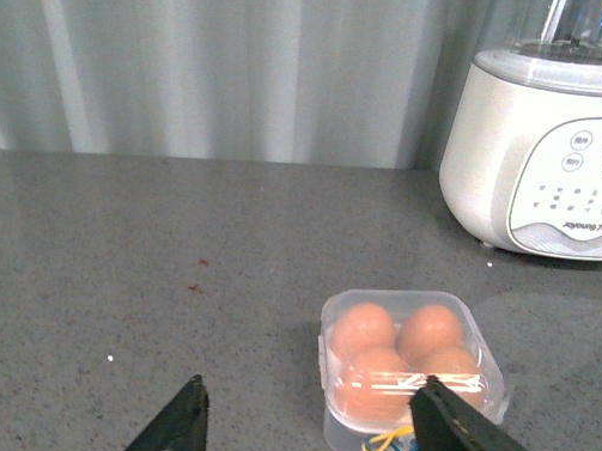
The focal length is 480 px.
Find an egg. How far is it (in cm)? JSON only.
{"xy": [364, 327], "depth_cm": 29.8}
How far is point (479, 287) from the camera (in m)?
0.44
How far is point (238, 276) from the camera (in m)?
0.44
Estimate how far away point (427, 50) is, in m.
0.61
